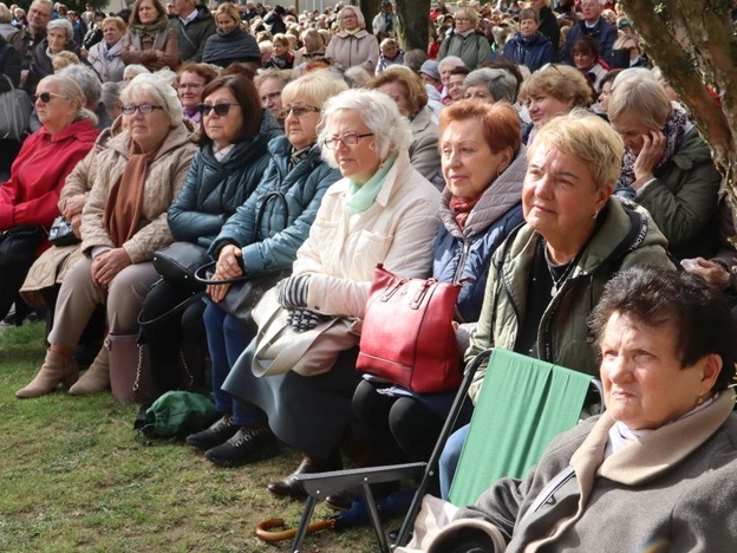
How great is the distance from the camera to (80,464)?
18.2ft

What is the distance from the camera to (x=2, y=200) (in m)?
7.41

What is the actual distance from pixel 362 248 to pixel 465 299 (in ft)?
2.37

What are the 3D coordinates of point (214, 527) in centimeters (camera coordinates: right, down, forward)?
(-66, 107, 477)

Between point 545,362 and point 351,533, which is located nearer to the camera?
point 545,362

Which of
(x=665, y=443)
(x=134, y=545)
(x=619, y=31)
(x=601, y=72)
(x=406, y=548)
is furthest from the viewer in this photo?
(x=619, y=31)

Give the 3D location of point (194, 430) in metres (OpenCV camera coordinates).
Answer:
(-0.92, 0.81, 5.89)

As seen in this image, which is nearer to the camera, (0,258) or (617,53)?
(0,258)

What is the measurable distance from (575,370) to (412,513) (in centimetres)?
72

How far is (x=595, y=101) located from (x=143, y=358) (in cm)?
346

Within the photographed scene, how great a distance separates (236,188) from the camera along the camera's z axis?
6.28 metres

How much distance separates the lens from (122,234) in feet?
22.0

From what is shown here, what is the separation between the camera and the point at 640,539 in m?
2.61

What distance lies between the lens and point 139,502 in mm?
5044

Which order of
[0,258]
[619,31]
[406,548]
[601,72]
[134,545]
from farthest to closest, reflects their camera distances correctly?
[619,31]
[601,72]
[0,258]
[134,545]
[406,548]

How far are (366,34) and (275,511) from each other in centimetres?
1104

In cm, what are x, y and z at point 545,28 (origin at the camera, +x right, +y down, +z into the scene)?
(227, -318, 1445)

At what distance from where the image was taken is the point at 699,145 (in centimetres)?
481

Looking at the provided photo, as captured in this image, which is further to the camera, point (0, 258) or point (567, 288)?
point (0, 258)

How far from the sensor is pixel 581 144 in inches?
147

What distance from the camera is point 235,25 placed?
470 inches

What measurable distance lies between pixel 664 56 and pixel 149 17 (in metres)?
11.9

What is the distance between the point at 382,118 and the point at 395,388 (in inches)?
52.4
